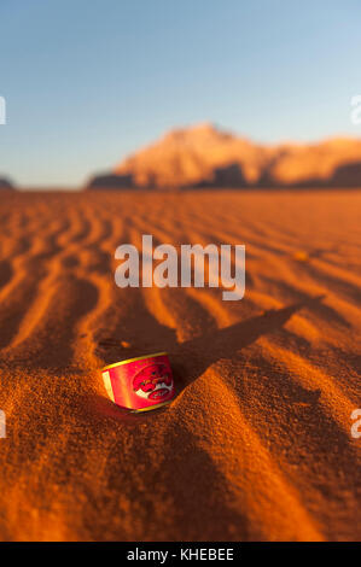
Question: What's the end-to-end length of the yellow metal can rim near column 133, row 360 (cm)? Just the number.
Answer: 7.4

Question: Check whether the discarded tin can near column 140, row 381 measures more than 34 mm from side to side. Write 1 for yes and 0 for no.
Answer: 1

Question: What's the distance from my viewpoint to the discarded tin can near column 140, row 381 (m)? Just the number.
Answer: 0.495

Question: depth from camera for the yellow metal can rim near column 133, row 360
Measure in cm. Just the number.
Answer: 49.5

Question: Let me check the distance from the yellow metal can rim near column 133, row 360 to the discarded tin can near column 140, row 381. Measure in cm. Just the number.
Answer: 2.5

